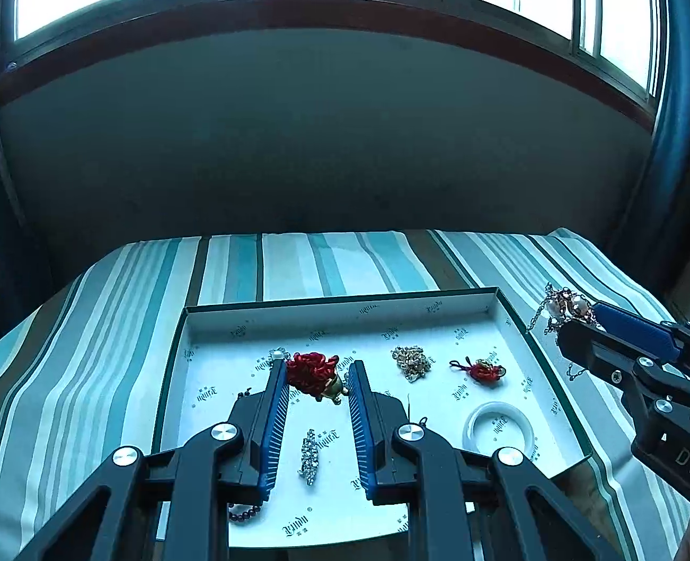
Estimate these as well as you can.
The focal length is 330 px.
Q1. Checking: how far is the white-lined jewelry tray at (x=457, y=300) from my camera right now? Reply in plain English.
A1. The camera is 0.330 meters from the white-lined jewelry tray at (x=457, y=300).

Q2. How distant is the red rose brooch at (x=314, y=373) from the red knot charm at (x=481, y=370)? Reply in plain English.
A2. It's about 0.218 meters.

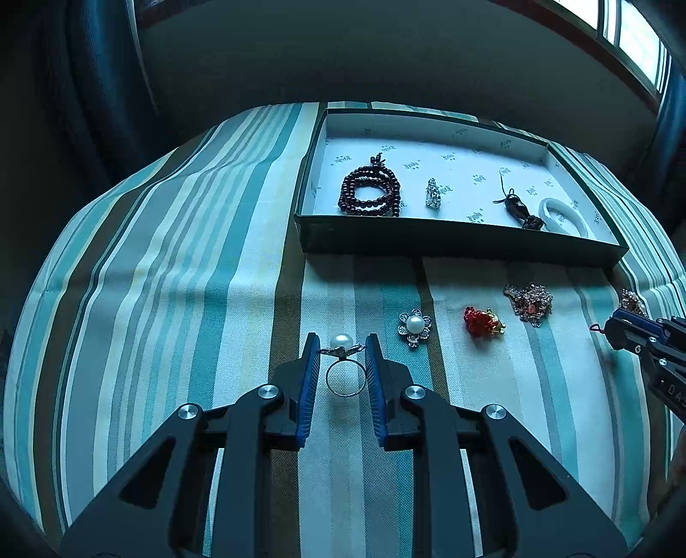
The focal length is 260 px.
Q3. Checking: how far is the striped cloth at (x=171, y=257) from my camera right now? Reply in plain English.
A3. The camera is 0.183 meters from the striped cloth at (x=171, y=257).

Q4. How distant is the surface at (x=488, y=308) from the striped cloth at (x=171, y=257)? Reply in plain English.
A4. It's about 0.242 meters.

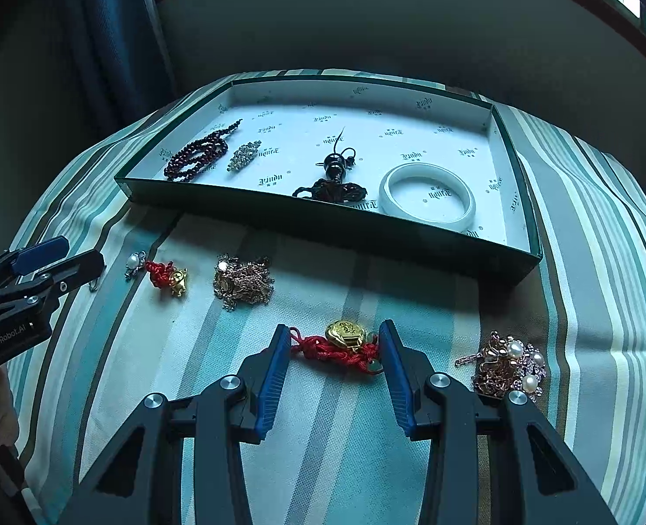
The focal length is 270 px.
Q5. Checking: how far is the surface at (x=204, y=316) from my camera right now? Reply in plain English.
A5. The camera is 0.140 meters from the surface at (x=204, y=316).

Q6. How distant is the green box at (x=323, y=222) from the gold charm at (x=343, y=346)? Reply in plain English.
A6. It's about 0.066 meters.

